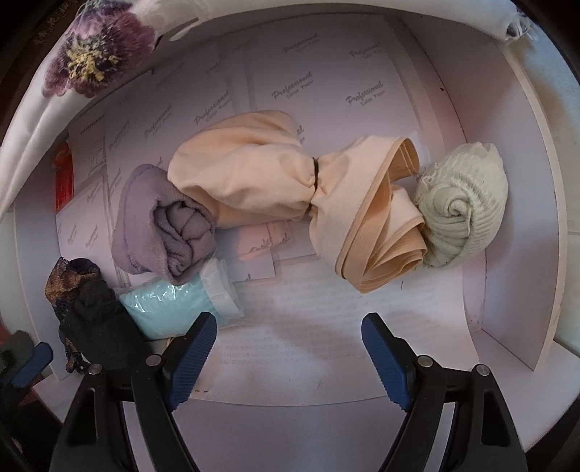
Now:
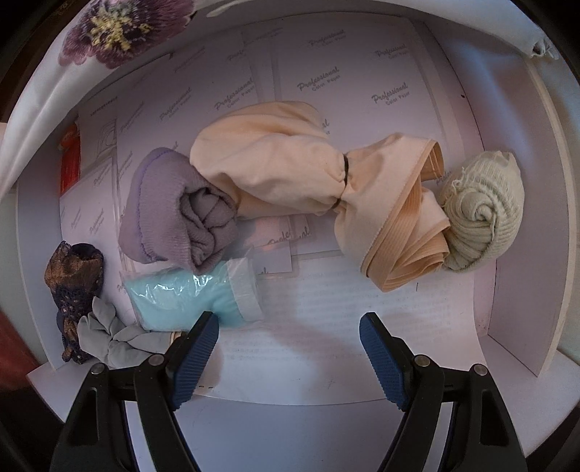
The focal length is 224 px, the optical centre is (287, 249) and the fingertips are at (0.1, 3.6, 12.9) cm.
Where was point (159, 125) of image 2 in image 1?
[144, 141]
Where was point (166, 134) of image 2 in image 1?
[151, 150]
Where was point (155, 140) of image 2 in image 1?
[141, 156]
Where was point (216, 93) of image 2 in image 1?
[195, 107]
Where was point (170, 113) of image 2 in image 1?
[154, 130]
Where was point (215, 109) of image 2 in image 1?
[195, 123]
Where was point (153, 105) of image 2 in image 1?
[138, 122]
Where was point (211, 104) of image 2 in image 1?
[191, 118]
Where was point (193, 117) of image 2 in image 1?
[175, 132]
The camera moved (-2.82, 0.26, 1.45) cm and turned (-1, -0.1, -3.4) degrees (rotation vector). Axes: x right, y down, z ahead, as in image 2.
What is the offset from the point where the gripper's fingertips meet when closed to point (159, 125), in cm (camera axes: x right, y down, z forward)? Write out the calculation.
Same point in image 1: (144, 141)
Lens distortion: too large to triangulate
Estimated depth: about 14.5 cm
Right of the camera: about -10.9 cm
Down from the camera: about -10.5 cm
Offset = (right, down, depth) - fingertips = (-10.9, -10.5, 14.5) - (0.1, 3.6, 12.9) = (-11.0, -14.1, 1.6) cm
Would the fingertips close on that exact spot? no
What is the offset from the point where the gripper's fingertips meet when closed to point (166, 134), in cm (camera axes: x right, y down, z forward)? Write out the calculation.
Same point in image 1: (151, 150)
Lens distortion: too large to triangulate
Estimated depth: about 14.4 cm
Right of the camera: about -9.8 cm
Down from the camera: about -9.3 cm
Offset = (right, down, depth) - fingertips = (-9.8, -9.3, 14.4) - (0.1, 3.6, 12.9) = (-9.9, -12.9, 1.5) cm
Would the fingertips close on that exact spot? no
